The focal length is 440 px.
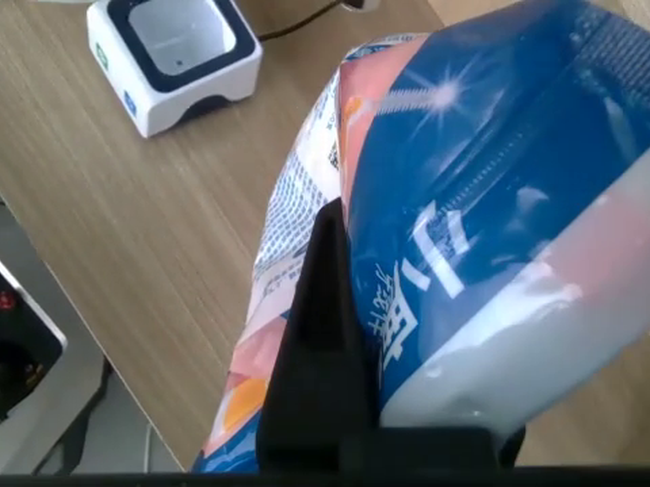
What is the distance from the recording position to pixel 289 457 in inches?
2.63

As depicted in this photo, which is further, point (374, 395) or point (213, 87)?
point (213, 87)

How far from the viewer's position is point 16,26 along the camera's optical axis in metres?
0.363

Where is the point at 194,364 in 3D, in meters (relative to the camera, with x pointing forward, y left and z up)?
(0.356, 0.105, -0.098)

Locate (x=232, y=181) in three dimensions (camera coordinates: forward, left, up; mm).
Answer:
(399, 83, 56)

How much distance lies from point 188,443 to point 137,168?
22.8 cm

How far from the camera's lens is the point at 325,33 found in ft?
1.545

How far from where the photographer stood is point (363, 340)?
0.080 meters

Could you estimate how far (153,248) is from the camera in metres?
0.363

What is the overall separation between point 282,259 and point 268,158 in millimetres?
301

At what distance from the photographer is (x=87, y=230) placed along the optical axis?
34.9cm

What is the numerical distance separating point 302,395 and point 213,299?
314 mm

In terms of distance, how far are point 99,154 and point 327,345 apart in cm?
35.3

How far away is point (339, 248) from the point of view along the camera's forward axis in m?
0.094

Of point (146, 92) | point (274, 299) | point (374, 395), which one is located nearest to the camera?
point (374, 395)

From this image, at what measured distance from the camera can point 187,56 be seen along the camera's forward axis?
343 millimetres

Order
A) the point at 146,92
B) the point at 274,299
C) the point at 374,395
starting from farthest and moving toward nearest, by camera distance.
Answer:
the point at 146,92
the point at 274,299
the point at 374,395

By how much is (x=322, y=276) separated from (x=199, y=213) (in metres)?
0.315

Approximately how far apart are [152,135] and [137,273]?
0.399ft

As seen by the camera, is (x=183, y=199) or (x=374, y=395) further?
(x=183, y=199)

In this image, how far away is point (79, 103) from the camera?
36.7 cm

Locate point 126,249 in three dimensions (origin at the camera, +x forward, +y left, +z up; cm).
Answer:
(35.6, 16.1, -0.5)
